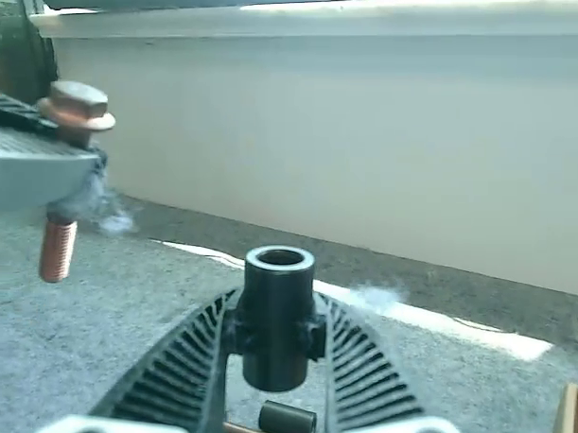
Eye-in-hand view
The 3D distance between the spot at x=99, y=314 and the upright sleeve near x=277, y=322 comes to 35.0 cm.
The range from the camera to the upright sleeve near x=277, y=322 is 10.2 cm.
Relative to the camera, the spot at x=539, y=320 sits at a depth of 38.2 cm.
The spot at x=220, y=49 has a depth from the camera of 54.2 cm.
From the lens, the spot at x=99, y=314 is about 40.0 cm away.
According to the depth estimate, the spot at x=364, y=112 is 47.6 cm from the camera.
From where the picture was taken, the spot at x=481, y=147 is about 42.7 cm away.
